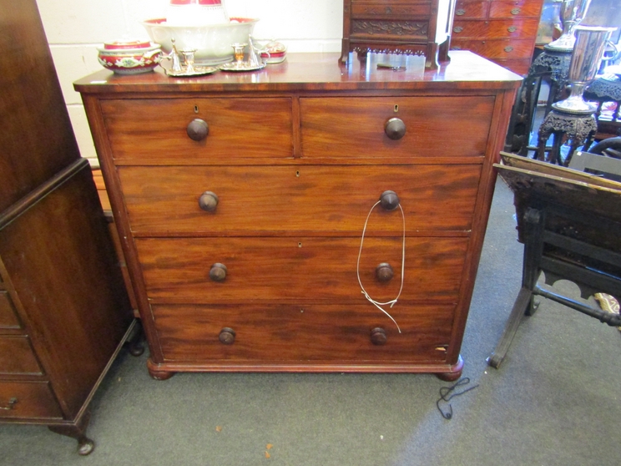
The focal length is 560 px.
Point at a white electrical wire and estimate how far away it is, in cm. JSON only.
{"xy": [402, 269], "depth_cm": 181.2}
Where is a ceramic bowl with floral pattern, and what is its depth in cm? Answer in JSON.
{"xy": [129, 57], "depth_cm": 160.0}
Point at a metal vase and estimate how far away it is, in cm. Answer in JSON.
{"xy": [584, 67], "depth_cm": 249.7}
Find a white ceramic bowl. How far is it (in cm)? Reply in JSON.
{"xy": [202, 38], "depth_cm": 166.2}
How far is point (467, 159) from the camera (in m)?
1.621
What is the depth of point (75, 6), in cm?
206.8
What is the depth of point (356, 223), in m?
1.729
